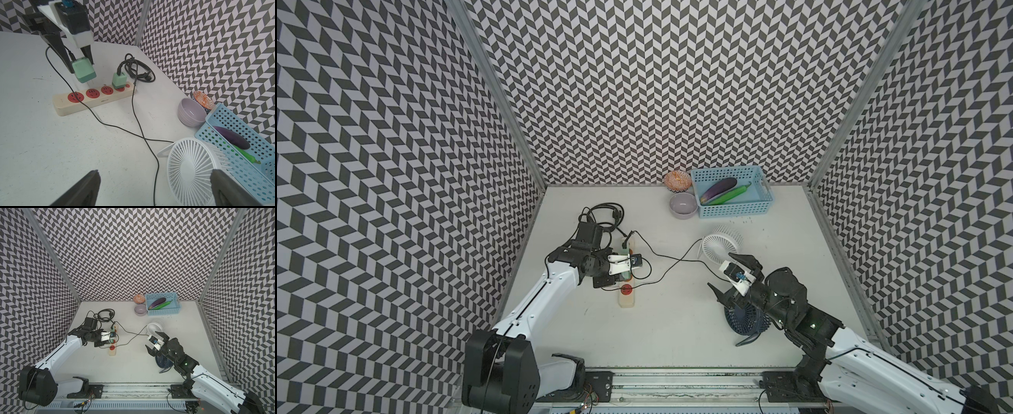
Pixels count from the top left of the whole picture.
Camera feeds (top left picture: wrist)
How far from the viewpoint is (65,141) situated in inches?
10.66

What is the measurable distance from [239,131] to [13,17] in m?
1.00

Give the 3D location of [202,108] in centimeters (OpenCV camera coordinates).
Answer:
(27.7, 2.0, 47.2)

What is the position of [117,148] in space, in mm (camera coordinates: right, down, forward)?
(-49, 109, 297)

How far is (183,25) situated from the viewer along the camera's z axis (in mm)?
573

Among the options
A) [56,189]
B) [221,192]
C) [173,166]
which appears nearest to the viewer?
[221,192]

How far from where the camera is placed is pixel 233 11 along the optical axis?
41.3cm

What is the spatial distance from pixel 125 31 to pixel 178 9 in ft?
1.15

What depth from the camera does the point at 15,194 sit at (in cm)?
19.7

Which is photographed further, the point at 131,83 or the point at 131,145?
the point at 131,83

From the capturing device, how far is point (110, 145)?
0.30 metres

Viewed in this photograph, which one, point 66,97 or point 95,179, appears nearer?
point 95,179

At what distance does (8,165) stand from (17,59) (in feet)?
1.06

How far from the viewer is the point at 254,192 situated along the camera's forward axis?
11.70 inches

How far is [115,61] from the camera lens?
1.962 ft

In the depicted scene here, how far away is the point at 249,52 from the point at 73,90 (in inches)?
24.18

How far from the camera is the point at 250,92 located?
412 mm

